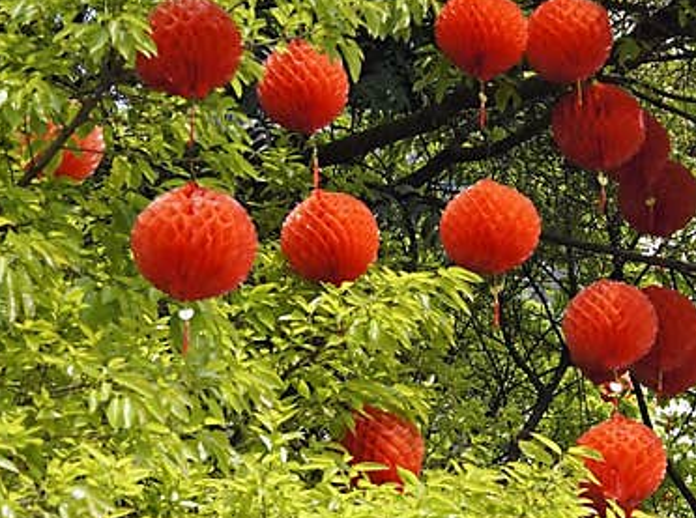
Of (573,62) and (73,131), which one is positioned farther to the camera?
(573,62)

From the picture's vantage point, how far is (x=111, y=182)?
15.6 meters

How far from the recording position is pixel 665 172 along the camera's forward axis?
18.5m

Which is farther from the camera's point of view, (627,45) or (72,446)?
(627,45)

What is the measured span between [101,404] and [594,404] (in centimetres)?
1262

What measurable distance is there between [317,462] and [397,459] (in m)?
1.67

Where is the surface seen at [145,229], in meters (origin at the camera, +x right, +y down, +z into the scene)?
(-0.61, -0.09, 12.49)

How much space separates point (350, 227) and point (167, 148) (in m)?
1.35

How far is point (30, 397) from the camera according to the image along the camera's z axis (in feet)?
41.8

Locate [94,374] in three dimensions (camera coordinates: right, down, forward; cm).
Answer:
(-76, 35, 1262)

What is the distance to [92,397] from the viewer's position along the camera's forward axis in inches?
492

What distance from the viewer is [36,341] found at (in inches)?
512

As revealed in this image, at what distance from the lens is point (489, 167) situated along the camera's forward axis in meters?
23.6

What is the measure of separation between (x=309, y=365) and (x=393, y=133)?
3810 mm

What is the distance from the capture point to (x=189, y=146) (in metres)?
14.7

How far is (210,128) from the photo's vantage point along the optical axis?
49.5ft

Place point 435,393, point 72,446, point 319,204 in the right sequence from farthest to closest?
point 435,393
point 319,204
point 72,446

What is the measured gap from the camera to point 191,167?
14889mm

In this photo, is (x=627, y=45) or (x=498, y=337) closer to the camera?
(x=627, y=45)

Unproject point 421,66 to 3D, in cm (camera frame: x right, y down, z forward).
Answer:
(36, -93, 2010)

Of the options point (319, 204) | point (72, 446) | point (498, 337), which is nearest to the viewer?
point (72, 446)

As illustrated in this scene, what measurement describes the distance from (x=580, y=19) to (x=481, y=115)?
0.88 meters

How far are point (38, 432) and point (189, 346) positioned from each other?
114 centimetres
